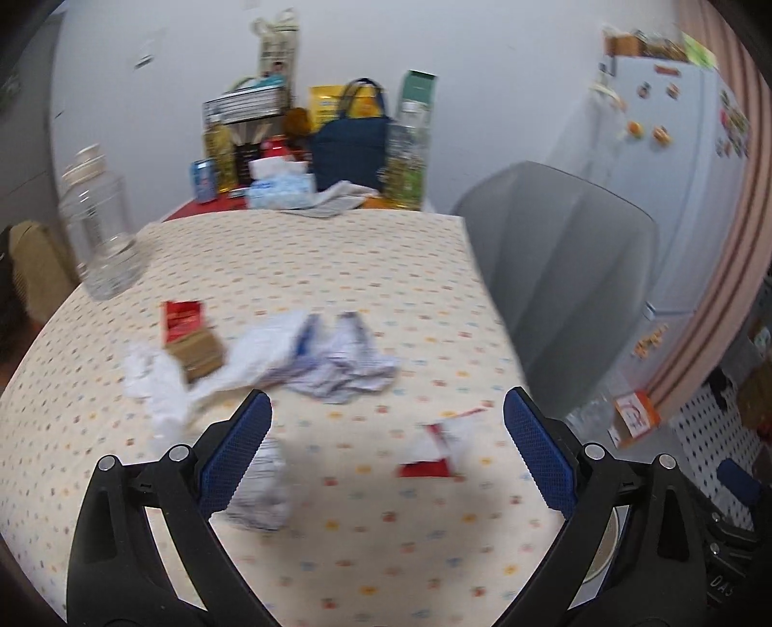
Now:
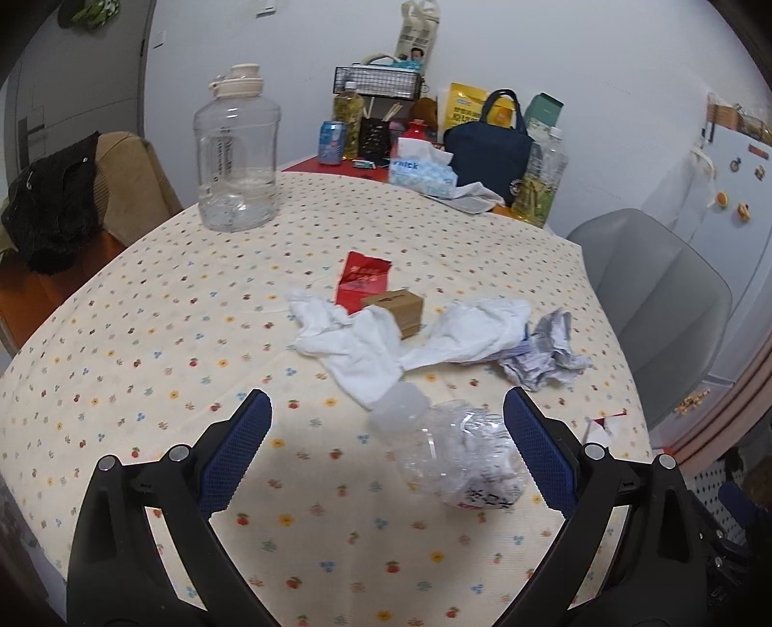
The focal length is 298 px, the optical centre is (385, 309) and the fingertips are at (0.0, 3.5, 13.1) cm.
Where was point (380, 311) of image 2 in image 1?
[169, 354]
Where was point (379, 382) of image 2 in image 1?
[177, 417]
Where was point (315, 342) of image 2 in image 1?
[132, 390]
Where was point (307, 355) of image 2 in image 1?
[137, 400]
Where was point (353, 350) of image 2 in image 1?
[155, 392]
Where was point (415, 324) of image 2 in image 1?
[216, 356]
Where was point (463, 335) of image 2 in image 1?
[234, 362]
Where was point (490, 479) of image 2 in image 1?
[249, 504]
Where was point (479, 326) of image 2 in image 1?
[248, 350]
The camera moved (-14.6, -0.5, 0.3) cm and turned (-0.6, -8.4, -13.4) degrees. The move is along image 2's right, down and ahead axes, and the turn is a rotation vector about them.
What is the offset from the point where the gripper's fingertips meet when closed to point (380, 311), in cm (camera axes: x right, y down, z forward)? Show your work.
Same point in image 1: (169, 354)
Lens distortion: too large to triangulate
Depth by eye ≈ 21.2 cm
Right of the camera = (x − centre x) × depth / focal length = (380 − 385) × 21.2 / 298 = -0.4 cm
Down from the camera = (y − centre y) × depth / focal length = (311 − 309) × 21.2 / 298 = 0.1 cm
Offset = (right, down, depth) − fingertips = (-0.4, 0.1, 21.2) − (0.0, 3.5, 13.1) = (-0.4, -3.4, 8.1) cm
Would closing now pinch that exact spot? no
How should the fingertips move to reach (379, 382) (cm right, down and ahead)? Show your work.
Same point in image 1: (177, 417)
Lens distortion: too large to triangulate
Depth by eye ≈ 19.8 cm
Right of the camera = (x − centre x) × depth / focal length = (379 − 385) × 19.8 / 298 = -0.4 cm
Down from the camera = (y − centre y) × depth / focal length = (382 − 309) × 19.8 / 298 = 4.9 cm
Offset = (right, down, depth) − fingertips = (-0.4, 4.9, 19.8) − (0.0, 3.5, 13.1) = (-0.4, 1.4, 6.7) cm
Would closing now pinch that exact spot? no
